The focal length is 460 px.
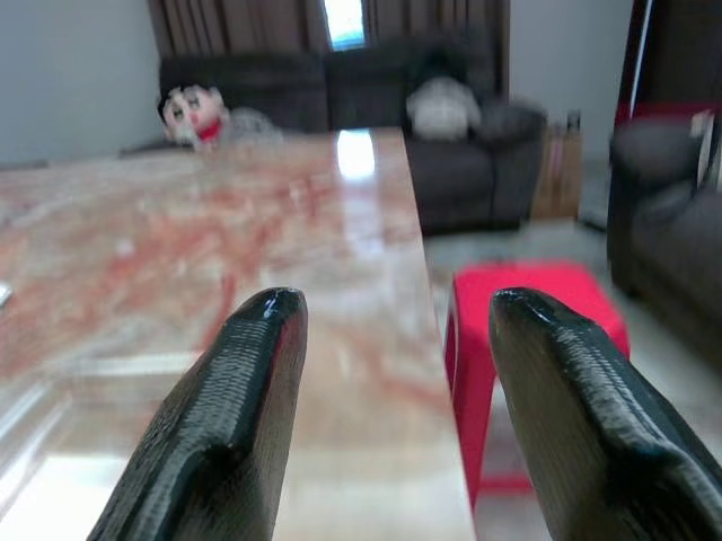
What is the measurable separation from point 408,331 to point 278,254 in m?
0.163

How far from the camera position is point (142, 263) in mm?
406

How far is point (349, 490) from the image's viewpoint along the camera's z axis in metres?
0.185

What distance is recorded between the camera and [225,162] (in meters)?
0.734

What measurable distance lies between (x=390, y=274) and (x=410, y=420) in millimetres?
144

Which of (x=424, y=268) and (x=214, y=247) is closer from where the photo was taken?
(x=424, y=268)

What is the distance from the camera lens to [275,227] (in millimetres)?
450

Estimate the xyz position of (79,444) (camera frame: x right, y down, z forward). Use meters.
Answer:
(-0.137, 0.086, 0.219)

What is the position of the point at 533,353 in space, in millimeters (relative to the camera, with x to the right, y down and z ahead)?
(30, 15, 80)

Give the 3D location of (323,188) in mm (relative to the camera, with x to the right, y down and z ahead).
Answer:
(-48, -95, 551)

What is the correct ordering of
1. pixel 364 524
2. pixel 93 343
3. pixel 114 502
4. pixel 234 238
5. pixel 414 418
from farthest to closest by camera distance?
pixel 234 238 > pixel 93 343 > pixel 414 418 > pixel 364 524 > pixel 114 502

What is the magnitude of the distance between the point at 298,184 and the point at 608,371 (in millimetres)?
539

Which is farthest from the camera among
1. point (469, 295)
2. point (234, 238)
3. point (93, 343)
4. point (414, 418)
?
point (469, 295)

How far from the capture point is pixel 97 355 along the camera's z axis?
28.3 cm

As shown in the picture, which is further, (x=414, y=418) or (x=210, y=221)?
(x=210, y=221)

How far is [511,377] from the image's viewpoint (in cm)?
9.5

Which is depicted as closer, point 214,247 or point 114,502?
point 114,502

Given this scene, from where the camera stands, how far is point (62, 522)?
18.2cm

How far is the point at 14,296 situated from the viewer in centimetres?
37.0

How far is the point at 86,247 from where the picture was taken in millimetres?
456

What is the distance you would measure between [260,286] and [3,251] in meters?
0.321

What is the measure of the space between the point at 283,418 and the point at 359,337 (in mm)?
201

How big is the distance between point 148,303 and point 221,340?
298 millimetres
